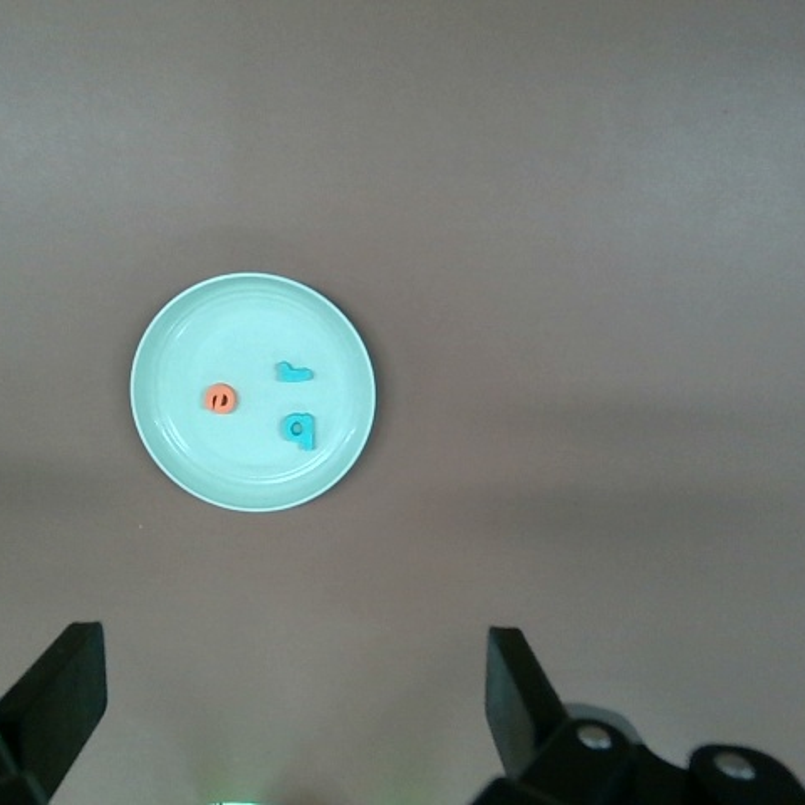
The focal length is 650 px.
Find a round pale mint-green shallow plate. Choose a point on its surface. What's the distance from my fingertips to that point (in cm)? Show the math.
Where the fingertips would meet: pixel (302, 641), depth ≈ 16.4 cm
Round pale mint-green shallow plate: pixel (237, 326), depth ≈ 53.3 cm
Ahead = object depth - fingertip depth = 53.3 - 16.4 = 36.9 cm
Right of the fingertips ≈ -7.7 cm
Down from the fingertips ≈ -12.5 cm
Total distance = √(ahead² + right² + down²) = √(36.9² + (-7.7)² + (-12.5)²) = 39.7 cm
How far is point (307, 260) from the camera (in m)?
0.525
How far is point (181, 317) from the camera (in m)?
0.525
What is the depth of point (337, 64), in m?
0.490
